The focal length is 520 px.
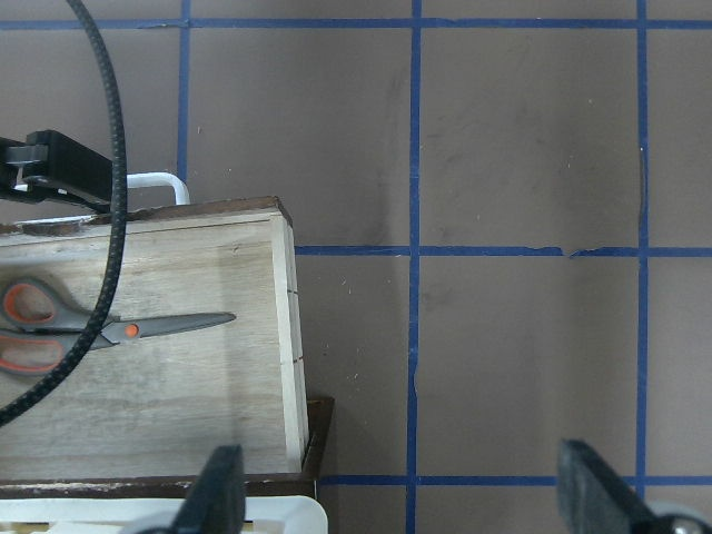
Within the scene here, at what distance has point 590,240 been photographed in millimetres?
538

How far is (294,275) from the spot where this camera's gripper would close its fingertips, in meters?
0.267

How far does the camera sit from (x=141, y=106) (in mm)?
541

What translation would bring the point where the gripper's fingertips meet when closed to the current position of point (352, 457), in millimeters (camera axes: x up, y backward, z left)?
(-139, -378, 18)

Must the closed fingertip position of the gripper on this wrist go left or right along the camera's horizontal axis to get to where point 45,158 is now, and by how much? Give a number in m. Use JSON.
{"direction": "left", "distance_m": 0.180}

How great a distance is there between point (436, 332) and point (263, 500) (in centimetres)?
27.1

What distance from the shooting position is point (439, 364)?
0.538m

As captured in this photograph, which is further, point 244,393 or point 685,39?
point 685,39

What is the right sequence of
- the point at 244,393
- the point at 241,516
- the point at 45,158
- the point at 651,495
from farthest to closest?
1. the point at 651,495
2. the point at 244,393
3. the point at 45,158
4. the point at 241,516

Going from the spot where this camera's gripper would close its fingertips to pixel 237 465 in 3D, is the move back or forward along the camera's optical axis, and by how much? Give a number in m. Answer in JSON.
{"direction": "back", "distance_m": 0.022}

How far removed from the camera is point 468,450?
53.8 cm

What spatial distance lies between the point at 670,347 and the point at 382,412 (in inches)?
12.11

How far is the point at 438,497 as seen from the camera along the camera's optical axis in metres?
0.538

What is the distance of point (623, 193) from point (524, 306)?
15.7cm

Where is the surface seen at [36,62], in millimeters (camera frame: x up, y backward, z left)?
(217, -542, 339)

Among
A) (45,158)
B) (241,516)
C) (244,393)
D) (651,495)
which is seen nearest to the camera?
(241,516)

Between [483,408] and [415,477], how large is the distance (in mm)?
101

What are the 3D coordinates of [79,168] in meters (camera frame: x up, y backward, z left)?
(0.058, -0.300, 0.162)

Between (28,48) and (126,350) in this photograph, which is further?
(28,48)

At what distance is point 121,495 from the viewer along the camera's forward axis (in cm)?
32.3

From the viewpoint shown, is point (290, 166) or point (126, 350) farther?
point (290, 166)

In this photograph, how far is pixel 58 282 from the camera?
42.4 centimetres

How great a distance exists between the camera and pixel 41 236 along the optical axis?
1.217 ft

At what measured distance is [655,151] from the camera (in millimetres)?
538

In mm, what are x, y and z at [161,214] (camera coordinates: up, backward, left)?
(39, -365, 138)

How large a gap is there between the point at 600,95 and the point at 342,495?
19.58 inches

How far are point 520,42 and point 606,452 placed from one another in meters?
0.437
